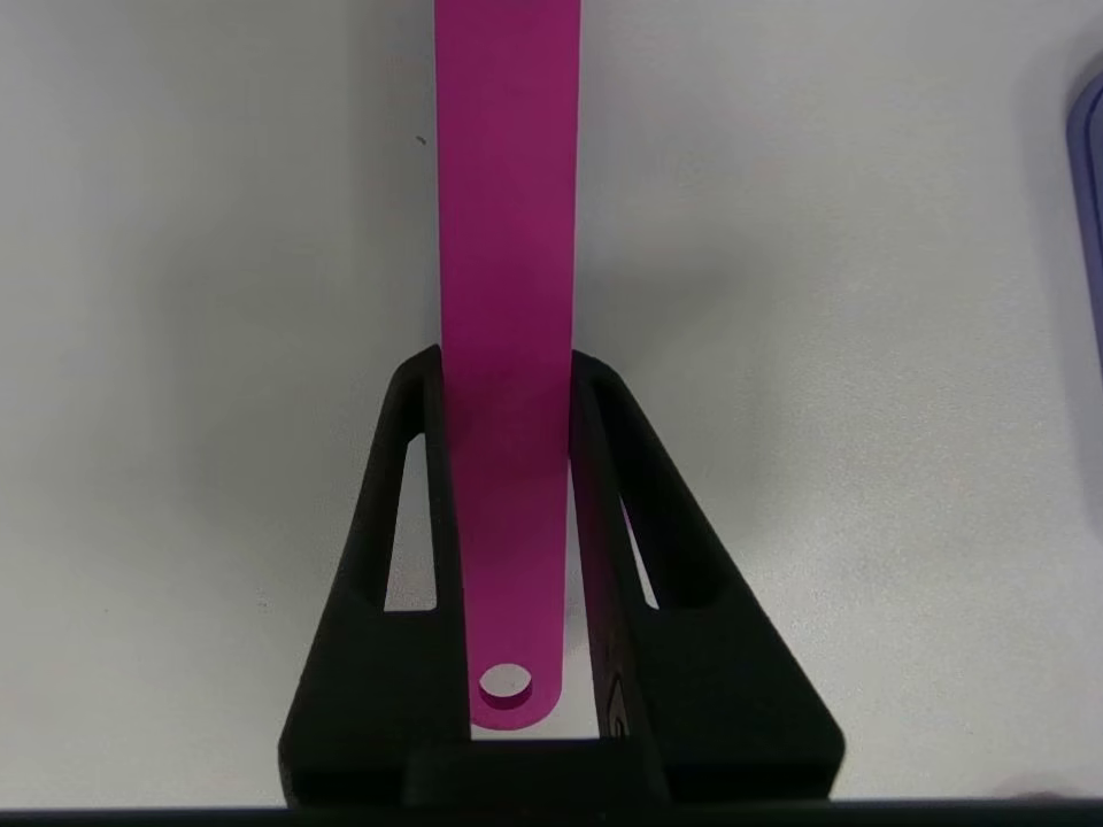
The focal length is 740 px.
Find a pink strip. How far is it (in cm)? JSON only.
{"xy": [507, 38], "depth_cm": 9.4}
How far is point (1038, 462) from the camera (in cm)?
12.5
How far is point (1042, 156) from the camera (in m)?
0.11
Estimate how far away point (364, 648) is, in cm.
7.6
